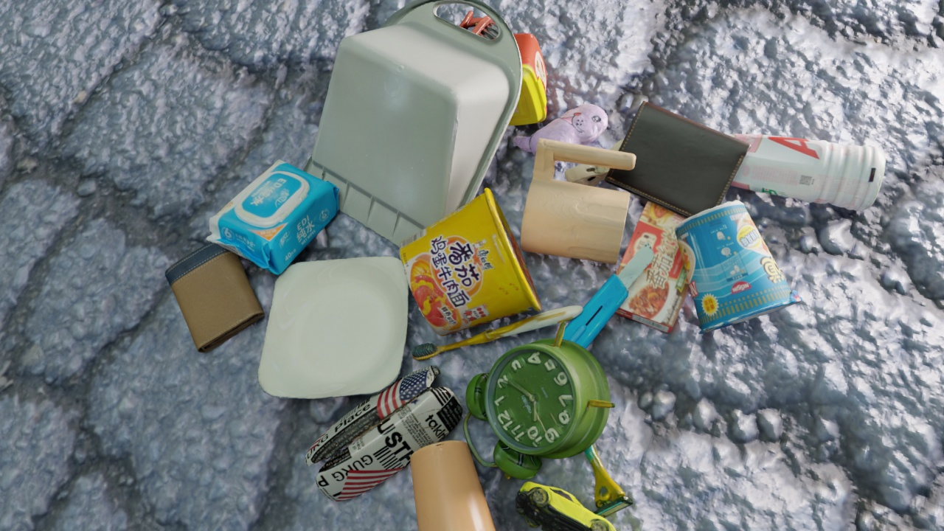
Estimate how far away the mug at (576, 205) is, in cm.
72.2
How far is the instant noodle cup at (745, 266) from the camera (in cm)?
66.4
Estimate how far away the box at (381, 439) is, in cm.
69.0
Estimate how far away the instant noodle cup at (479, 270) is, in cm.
70.2
